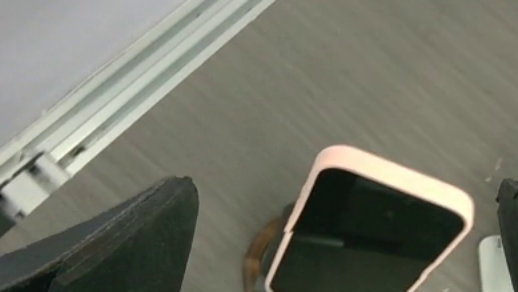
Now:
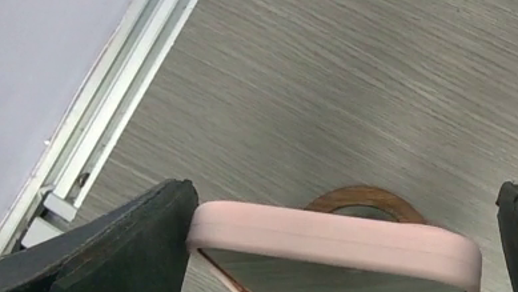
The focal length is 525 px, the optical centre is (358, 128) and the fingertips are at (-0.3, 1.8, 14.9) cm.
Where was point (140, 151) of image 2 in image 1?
[148, 138]
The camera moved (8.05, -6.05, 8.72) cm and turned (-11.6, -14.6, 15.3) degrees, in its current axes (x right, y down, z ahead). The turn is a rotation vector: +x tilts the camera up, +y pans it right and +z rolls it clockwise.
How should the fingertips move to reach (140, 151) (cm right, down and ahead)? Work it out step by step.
Same point in image 1: (148, 138)
Lens distortion: small
With the camera's turn undone = (148, 138) rotated by (11.6, 14.6, -15.3) degrees = (285, 69)
Disparity in x = 285 - 140 = 145 px
Pixels from centre = 285 - 358 = -73 px
Depth = (focal length * move right - pixels from centre * move ahead) / disparity = (525 * 8.05 - (-73) * 8.72) / 145 = (4226.25 - (-636.56)) / 145 = 4862.81 / 145 = 33.5 cm
Right of the camera = (x - centre x) * depth / focal length = (140 - 358) * 33.5 / 525 = -13.9 cm
Down from the camera = (y - centre y) * depth / focal length = (151 - 128) * 33.5 / 525 = 1.5 cm
Offset = (right, down, depth) - fingertips = (-13.9, 1.5, 33.5) - (-0.3, 1.8, 14.9) = (-13.6, -0.3, 18.6) cm
Would the fingertips close on that exact spot? no
